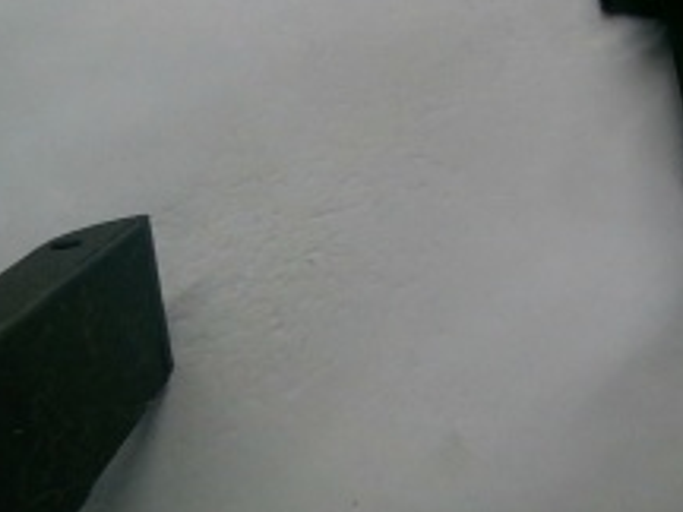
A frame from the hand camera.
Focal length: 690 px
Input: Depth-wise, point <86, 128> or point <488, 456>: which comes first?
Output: Measured from the camera, the closer of point <86, 128> and point <488, 456> is point <488, 456>.
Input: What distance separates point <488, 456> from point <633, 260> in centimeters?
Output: The distance separating point <488, 456> and point <633, 260> is roughly 3.8 cm.
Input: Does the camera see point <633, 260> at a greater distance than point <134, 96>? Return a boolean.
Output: False
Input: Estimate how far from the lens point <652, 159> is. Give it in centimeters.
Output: Measured from the camera, point <652, 159> is 10.7 cm away.
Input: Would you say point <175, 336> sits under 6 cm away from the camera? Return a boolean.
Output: False
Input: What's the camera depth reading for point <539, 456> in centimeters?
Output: The estimated depth of point <539, 456> from the camera is 9.0 cm.
